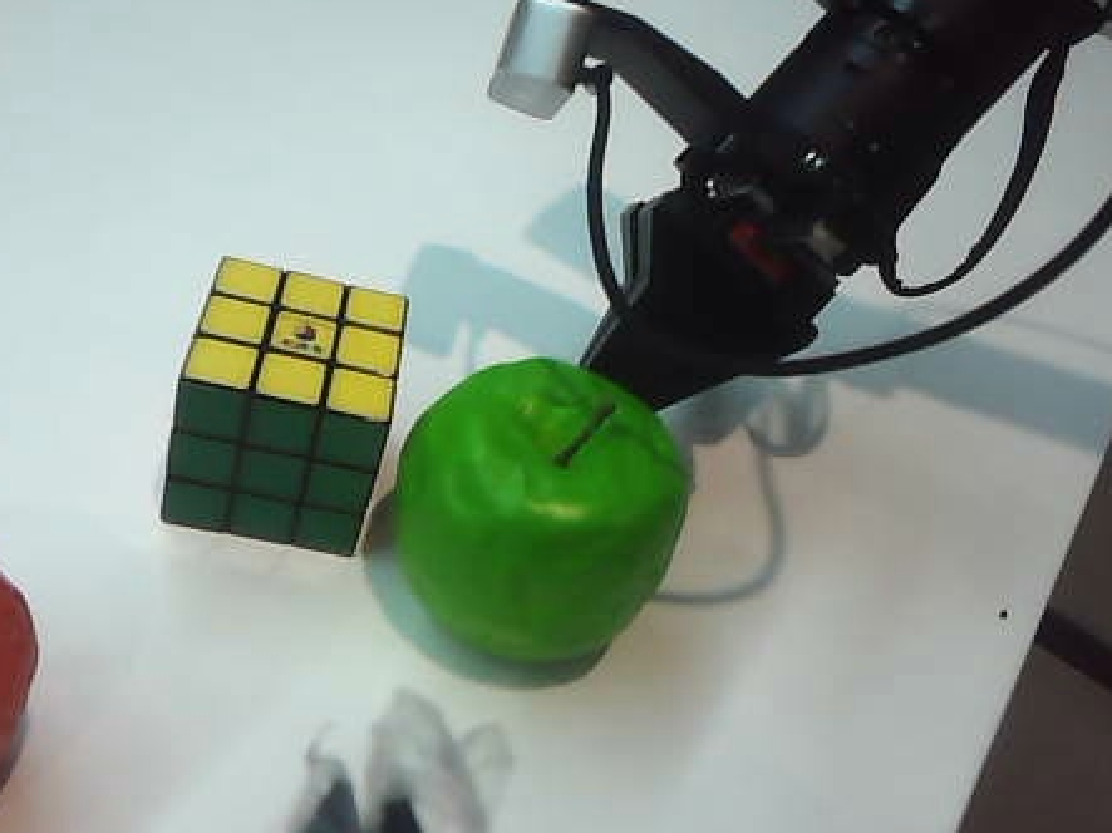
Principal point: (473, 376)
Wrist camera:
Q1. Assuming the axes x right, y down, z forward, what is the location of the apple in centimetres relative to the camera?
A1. (1.8, 2.7, 28.7)

